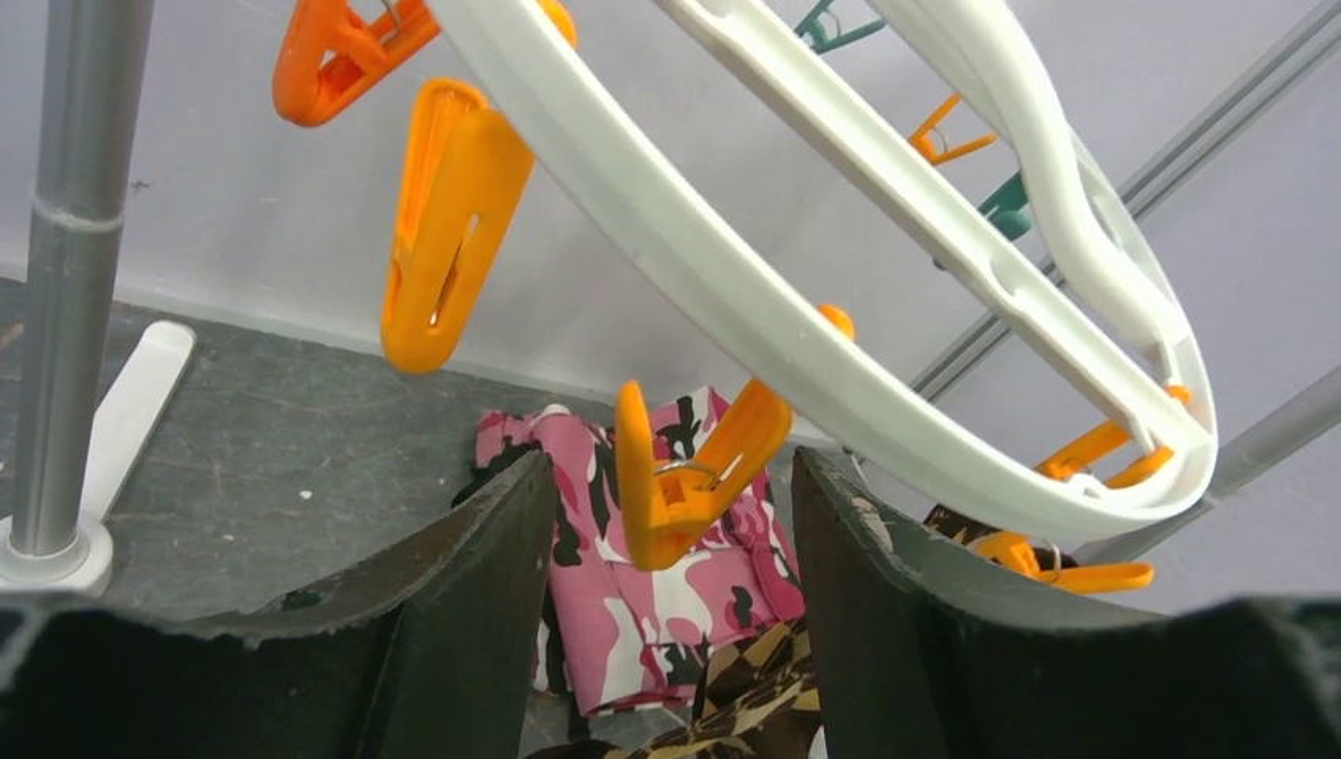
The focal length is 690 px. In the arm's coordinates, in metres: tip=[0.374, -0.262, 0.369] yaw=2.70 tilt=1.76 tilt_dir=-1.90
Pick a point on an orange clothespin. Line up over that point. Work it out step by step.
Orange clothespin: pixel (677, 494)
Spot straight below the gripper: (672, 467)
Offset right in the image ≈ 0.000 m
Offset up in the image ≈ -0.009 m
Image right, in the arm's axes = (cos(yaw), sin(yaw)) = (cos(2.70), sin(2.70)) = (-0.904, 0.427)
Image up, in the arm's axes = (-sin(yaw), cos(yaw)) = (-0.427, -0.904)
Move = offset right × image right + offset up × image up = 0.000 × (-0.904, 0.427) + (-0.009) × (-0.427, -0.904) = (0.004, 0.008) m
Target = tip + move = (0.374, -0.262) + (0.004, 0.008) = (0.378, -0.254) m
Length of the move = √(0.004² + 0.008²) = 0.009 m
Already lined up (within 0.02 m)? 0.009 < 0.02, so yes
